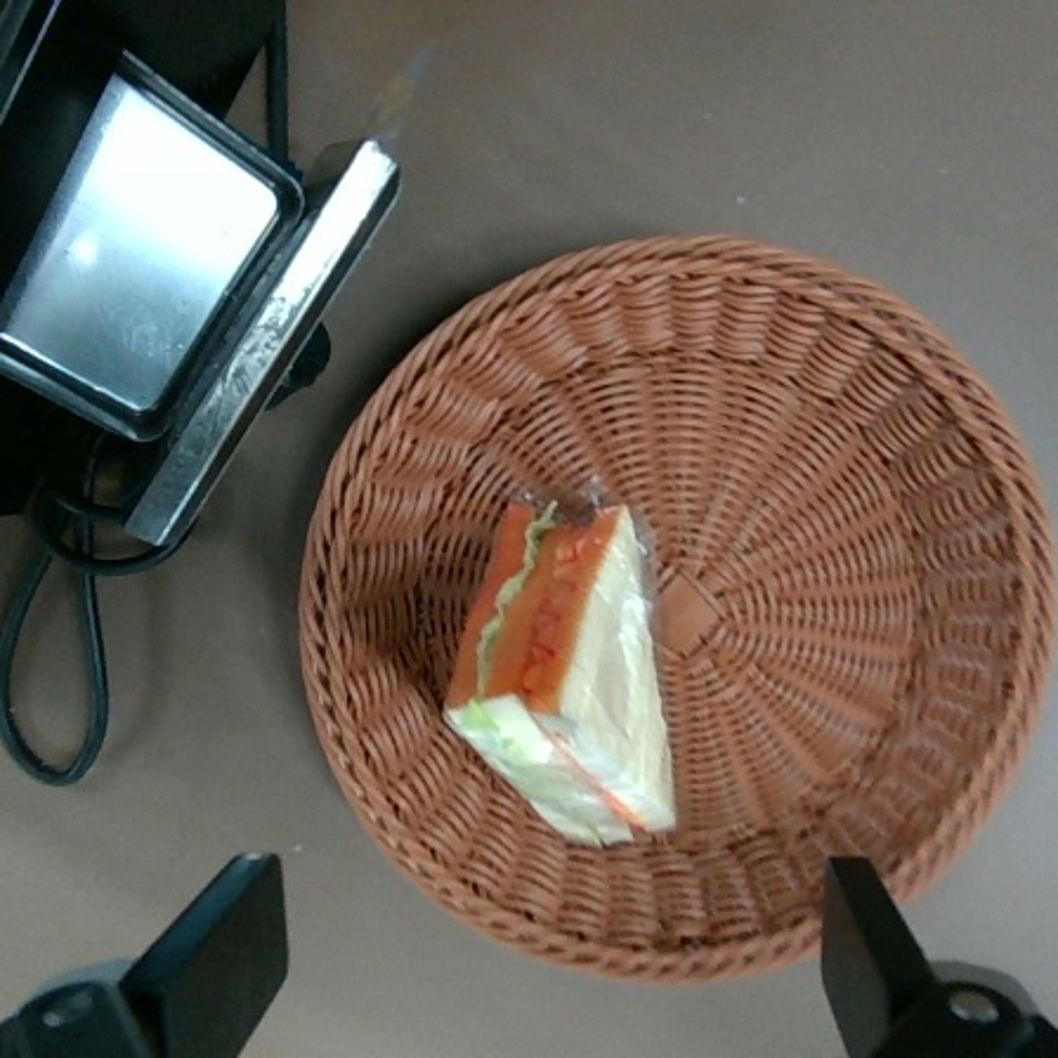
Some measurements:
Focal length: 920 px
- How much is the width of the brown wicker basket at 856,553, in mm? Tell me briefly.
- Approximately 289mm.
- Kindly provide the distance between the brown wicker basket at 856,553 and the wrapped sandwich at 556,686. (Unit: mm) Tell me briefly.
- Somewhere around 169mm.
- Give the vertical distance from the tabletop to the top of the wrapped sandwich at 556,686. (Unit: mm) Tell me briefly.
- It reaches 130mm.
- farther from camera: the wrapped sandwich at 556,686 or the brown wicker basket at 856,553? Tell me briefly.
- My answer is the brown wicker basket.
